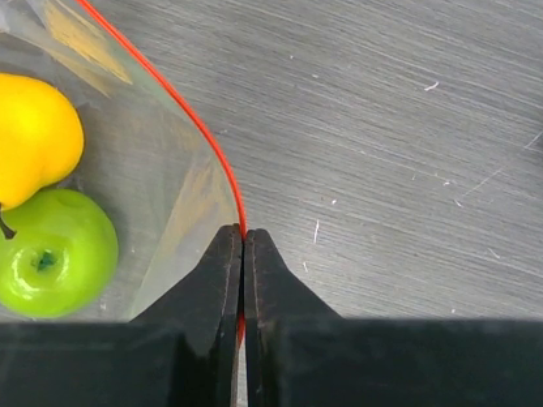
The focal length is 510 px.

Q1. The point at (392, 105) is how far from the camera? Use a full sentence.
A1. The distance between the camera and the point at (392, 105) comes out to 14.8 in.

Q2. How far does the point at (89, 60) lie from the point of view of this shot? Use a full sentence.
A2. The z-distance from the camera to the point at (89, 60) is 13.9 in.

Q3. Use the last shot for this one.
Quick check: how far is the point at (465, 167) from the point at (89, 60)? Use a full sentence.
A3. As the crow flies, the point at (465, 167) to the point at (89, 60) is 11.3 in.

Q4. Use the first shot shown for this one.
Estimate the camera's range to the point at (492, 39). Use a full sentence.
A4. The range from the camera to the point at (492, 39) is 15.1 in.

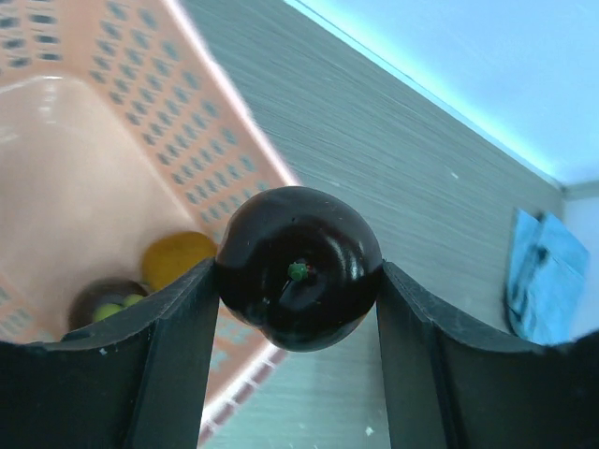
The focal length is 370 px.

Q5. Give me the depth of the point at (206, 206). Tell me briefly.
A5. The point at (206, 206) is at a depth of 13.7 in.

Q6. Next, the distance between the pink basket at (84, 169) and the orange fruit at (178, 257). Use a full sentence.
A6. The actual distance between the pink basket at (84, 169) and the orange fruit at (178, 257) is close to 4.7 in.

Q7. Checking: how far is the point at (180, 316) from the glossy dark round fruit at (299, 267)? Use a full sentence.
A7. The straight-line distance between the point at (180, 316) and the glossy dark round fruit at (299, 267) is 1.6 in.

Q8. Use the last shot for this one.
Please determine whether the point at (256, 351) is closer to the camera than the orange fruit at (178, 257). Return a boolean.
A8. true

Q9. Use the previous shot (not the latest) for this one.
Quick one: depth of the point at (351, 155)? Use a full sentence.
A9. In camera coordinates, the point at (351, 155) has a depth of 14.7 in.

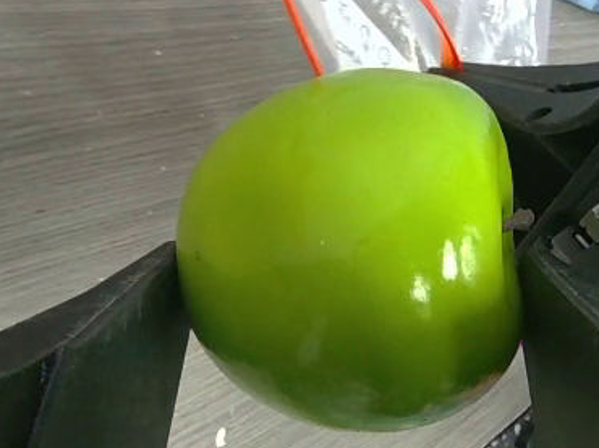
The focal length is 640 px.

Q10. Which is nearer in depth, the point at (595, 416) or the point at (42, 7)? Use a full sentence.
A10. Of the two, the point at (595, 416) and the point at (42, 7), the one nearest the camera is the point at (595, 416).

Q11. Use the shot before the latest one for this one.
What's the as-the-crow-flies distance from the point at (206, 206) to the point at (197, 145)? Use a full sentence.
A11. The real-world distance between the point at (206, 206) and the point at (197, 145) is approximately 2.7 in.

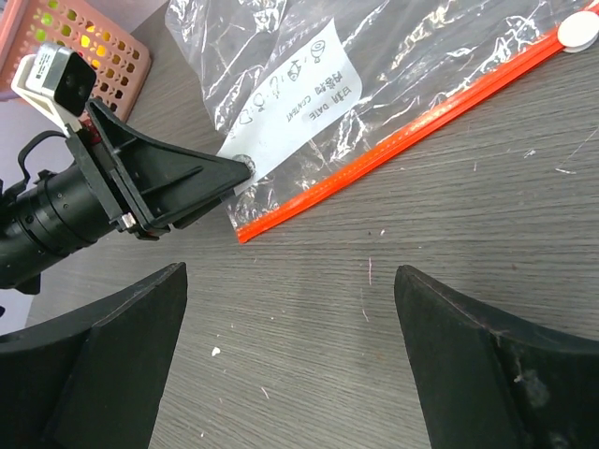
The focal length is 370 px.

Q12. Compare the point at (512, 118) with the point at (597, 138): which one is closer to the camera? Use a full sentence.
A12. Comparing the point at (512, 118) and the point at (597, 138), the smaller distance from the camera belongs to the point at (597, 138).

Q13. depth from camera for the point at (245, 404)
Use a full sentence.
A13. The point at (245, 404) appears at a camera distance of 10.4 in.

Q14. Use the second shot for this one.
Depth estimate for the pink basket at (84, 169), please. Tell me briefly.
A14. The depth of the pink basket at (84, 169) is 12.9 in.

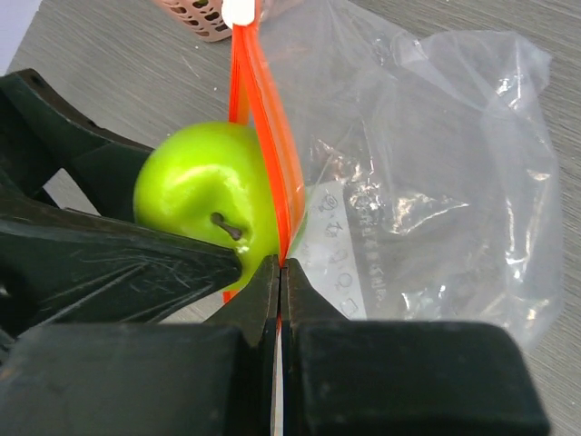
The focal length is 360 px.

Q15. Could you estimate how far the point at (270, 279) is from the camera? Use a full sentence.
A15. Measured from the camera, the point at (270, 279) is 4.5 in away.

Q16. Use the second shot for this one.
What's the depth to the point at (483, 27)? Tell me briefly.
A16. The point at (483, 27) is at a depth of 19.5 in.

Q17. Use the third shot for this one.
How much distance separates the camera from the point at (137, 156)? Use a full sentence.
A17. The estimated depth of the point at (137, 156) from the camera is 11.4 in.

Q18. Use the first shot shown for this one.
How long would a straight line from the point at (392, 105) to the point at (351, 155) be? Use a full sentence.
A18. A string stretched from the point at (392, 105) to the point at (351, 155) would measure 1.9 in.

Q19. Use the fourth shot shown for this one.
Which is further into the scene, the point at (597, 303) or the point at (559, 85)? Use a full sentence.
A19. Of the pair the point at (597, 303) and the point at (559, 85), the one farther out is the point at (559, 85).

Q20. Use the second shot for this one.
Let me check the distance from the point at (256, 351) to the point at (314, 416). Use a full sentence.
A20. The vector from the point at (256, 351) to the point at (314, 416) has a length of 9.9 in.

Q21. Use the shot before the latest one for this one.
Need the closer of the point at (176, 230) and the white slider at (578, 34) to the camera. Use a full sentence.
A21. Looking at the point at (176, 230) and the white slider at (578, 34), the camera sits closer to the white slider at (578, 34).

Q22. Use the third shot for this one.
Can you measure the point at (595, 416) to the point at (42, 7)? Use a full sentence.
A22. Measured in 3D, the distance from the point at (595, 416) to the point at (42, 7) is 10.0 in.

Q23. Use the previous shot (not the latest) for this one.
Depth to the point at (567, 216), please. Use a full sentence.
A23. Measured from the camera, the point at (567, 216) is 6.4 in away.

